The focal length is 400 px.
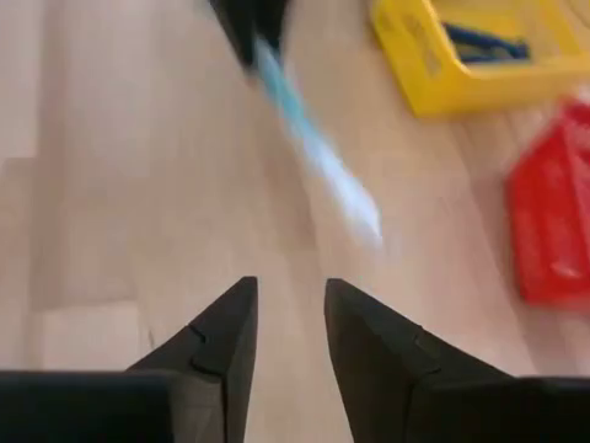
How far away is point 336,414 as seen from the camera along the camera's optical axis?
18.7 centimetres

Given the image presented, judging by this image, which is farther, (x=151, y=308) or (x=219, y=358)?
(x=151, y=308)

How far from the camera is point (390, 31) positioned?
27.0 centimetres

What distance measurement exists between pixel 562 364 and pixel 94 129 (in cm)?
28.8

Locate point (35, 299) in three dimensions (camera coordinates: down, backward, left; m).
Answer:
(0.035, -0.168, 0.116)

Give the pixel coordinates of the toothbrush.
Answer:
(315, 135)

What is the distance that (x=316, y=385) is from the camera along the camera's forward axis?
0.190 meters

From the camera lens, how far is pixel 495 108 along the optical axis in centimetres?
28.8

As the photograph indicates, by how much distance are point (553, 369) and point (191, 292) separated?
0.202m

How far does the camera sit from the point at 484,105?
270 millimetres

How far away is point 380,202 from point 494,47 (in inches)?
6.12

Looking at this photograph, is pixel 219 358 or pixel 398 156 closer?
pixel 219 358

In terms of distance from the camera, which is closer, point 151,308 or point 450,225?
point 151,308

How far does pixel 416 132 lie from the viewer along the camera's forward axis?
0.876 ft

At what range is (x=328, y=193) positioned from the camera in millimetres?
231

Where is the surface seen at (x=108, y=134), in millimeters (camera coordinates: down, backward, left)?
(-47, -207, 100)

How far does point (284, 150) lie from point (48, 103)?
13.2 centimetres

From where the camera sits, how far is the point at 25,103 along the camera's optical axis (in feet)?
0.658
